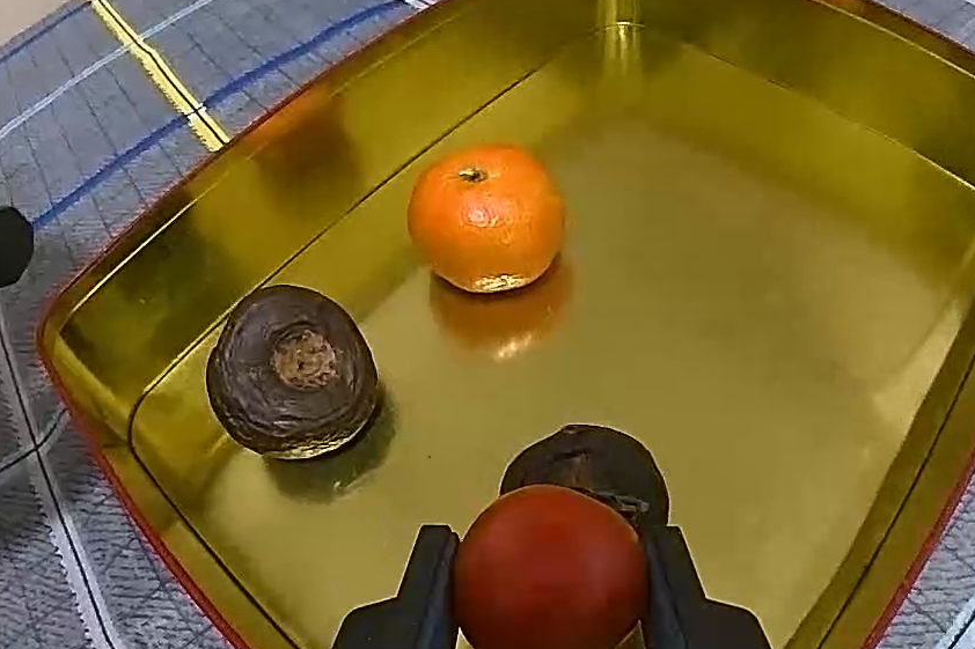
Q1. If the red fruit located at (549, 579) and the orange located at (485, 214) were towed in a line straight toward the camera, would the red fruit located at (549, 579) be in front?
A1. Yes.

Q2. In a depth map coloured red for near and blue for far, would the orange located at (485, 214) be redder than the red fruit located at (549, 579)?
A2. No.

